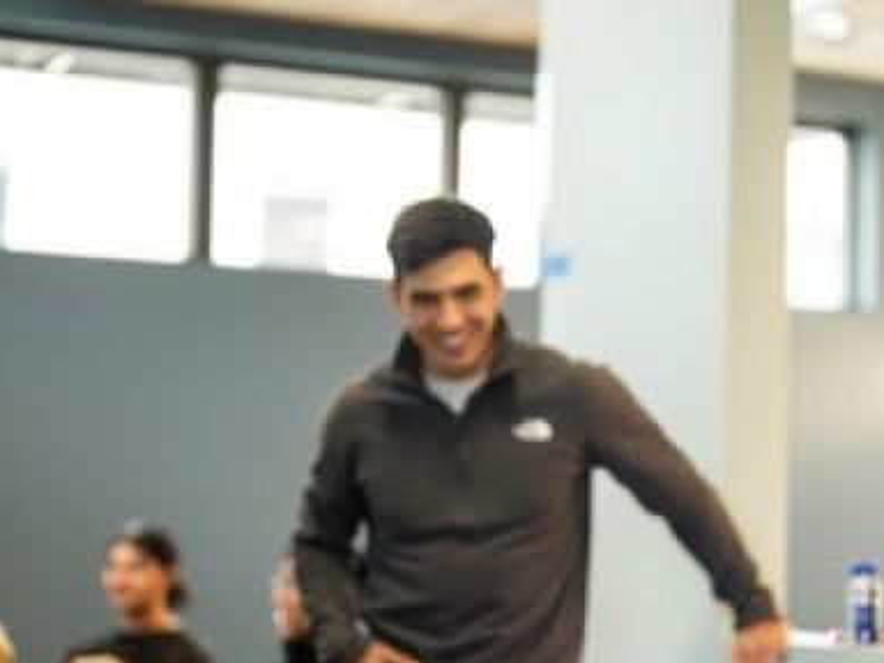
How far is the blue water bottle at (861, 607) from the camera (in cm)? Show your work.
Edges: (864, 559), (864, 645)
Real size ≈ 15.9 cm
Size in the image = 645 − 559 = 86 px
Focal length ≈ 2220 px
Distance from the camera = focal length × real size / size in the image = 2220 × 15.9 / 86 = 410.4 cm
